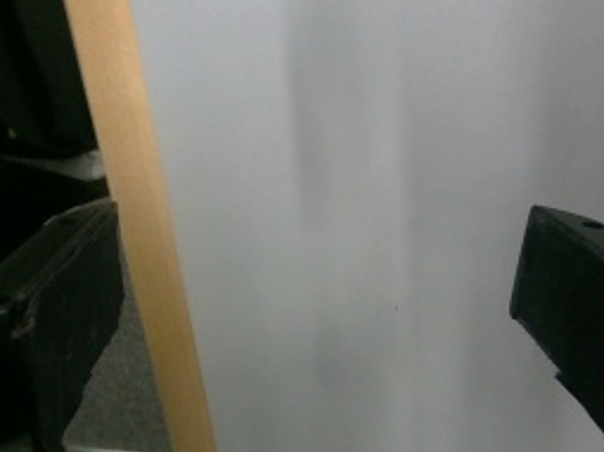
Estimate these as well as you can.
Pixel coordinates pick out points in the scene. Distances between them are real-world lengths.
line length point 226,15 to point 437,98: 7.0 cm
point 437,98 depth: 15.9 cm
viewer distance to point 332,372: 20.3 cm
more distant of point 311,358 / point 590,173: point 311,358
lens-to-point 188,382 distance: 21.6 cm
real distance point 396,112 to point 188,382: 13.9 cm
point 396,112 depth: 16.2 cm
